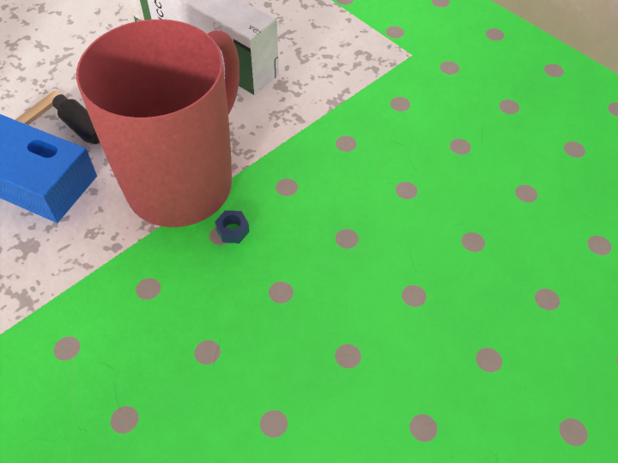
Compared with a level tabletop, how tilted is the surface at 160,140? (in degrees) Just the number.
89
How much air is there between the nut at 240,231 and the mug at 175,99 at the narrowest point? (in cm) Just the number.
0.8
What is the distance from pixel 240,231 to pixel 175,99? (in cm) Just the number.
10.3
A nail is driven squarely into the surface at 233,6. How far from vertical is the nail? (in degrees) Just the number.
0
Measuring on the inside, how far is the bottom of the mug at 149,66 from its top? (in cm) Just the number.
10.6
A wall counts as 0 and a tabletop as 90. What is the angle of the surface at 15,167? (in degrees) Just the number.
90
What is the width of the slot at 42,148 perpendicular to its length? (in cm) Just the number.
1.1
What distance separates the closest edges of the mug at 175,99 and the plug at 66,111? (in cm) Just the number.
3.0
